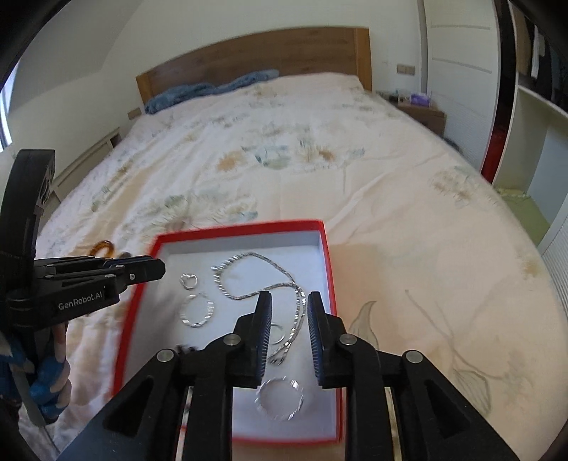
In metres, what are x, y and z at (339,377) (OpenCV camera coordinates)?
(0.018, 0.047, 0.064)

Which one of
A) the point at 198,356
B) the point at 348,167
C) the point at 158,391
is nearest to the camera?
the point at 158,391

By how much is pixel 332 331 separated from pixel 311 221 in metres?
0.149

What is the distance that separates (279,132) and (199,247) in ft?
1.376

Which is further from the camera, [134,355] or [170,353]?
[134,355]

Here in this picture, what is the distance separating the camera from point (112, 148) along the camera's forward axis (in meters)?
1.438

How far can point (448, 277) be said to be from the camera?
0.606ft

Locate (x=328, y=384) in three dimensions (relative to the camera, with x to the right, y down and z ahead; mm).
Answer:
(14, 51, 65)

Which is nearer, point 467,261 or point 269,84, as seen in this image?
point 467,261

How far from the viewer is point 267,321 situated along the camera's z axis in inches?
3.86

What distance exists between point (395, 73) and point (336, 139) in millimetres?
1510

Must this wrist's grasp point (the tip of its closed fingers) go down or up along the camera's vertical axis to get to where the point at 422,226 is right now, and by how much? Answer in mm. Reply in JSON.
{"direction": "up", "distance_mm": 55}

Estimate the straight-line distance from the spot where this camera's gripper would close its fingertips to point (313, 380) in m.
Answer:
0.086

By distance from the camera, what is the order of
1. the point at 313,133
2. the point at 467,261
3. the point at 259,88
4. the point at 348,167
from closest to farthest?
the point at 467,261 < the point at 348,167 < the point at 313,133 < the point at 259,88

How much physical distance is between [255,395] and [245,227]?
16.7cm

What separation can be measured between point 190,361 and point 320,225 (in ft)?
0.587

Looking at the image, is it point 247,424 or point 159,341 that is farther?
point 159,341

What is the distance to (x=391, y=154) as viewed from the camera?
0.376m

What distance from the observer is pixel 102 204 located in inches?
17.11

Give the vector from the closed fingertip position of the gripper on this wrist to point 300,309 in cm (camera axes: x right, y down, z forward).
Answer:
(0.9, 2.8, 7.3)

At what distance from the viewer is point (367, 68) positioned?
3.766ft

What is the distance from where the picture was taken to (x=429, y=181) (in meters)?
0.293

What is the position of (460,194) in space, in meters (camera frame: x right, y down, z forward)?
(0.269, -0.073, 0.259)

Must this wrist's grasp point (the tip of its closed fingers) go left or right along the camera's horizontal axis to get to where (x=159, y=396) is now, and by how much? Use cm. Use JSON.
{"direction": "left", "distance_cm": 4.0}

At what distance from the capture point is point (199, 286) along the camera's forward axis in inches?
9.01

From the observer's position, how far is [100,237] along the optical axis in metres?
0.325

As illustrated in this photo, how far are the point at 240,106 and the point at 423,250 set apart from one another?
0.949 metres
